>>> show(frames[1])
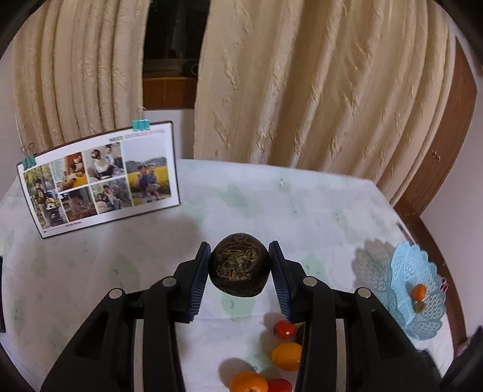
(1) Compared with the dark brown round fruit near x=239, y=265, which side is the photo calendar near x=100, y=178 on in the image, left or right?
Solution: left
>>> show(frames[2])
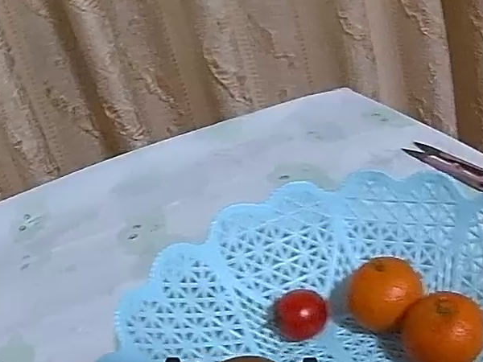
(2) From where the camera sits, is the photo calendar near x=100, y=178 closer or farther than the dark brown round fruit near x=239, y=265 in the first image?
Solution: farther
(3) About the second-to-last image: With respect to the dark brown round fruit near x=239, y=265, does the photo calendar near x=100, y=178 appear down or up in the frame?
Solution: up
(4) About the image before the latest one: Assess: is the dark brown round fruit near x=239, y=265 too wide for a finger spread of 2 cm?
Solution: yes
